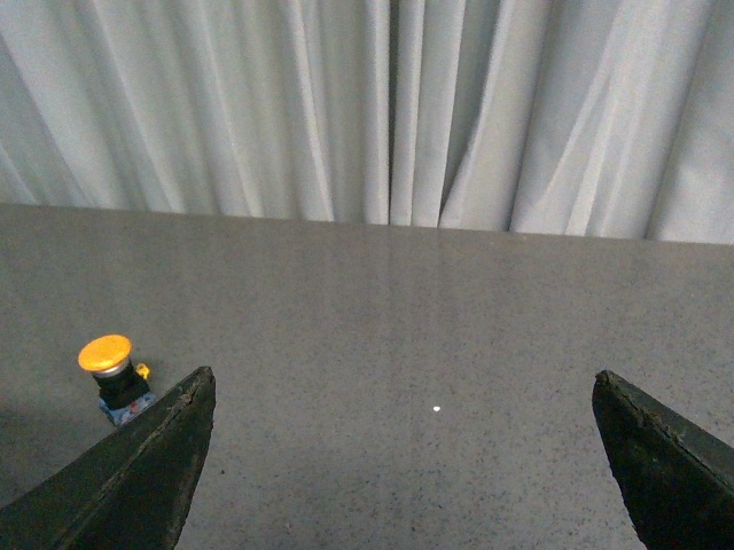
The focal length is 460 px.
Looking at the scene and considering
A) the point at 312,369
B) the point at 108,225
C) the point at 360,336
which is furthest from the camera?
the point at 108,225

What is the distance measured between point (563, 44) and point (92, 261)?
0.650 metres

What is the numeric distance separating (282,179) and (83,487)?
2.235 feet

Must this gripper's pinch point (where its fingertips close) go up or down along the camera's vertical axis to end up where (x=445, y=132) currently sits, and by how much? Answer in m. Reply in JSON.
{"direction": "up", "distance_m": 0.210}

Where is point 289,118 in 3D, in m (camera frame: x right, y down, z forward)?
(-0.109, -0.227, 0.639)

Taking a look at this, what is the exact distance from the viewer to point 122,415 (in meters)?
0.367

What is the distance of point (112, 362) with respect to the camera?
341mm

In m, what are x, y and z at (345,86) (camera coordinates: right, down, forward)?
(-0.029, -0.260, 0.610)

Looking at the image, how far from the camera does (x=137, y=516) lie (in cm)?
7.1

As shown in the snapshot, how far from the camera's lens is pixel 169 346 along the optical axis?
18.19 inches

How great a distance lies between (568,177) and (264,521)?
1.691 ft

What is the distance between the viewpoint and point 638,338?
45.2 cm

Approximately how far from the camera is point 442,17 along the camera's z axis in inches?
19.72

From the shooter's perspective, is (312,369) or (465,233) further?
(465,233)

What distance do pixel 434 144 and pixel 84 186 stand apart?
0.587 m

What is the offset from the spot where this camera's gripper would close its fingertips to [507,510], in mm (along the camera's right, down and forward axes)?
(86, 132, 204)

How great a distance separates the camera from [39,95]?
2.198 ft

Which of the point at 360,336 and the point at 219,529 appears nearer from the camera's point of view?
the point at 219,529

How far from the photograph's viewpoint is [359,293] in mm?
533

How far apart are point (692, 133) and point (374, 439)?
1.668 ft

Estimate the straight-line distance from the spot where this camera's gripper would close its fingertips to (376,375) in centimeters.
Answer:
32.5

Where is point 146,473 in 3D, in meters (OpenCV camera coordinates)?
(-0.035, 0.031, 0.072)

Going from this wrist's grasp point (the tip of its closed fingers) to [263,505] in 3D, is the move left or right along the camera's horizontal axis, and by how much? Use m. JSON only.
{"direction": "left", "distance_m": 0.079}

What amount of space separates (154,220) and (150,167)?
3.27 inches

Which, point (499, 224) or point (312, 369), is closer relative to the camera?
point (312, 369)

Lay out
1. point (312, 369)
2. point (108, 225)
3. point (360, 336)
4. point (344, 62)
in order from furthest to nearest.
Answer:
point (108, 225)
point (344, 62)
point (360, 336)
point (312, 369)

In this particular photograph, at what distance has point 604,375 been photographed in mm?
97
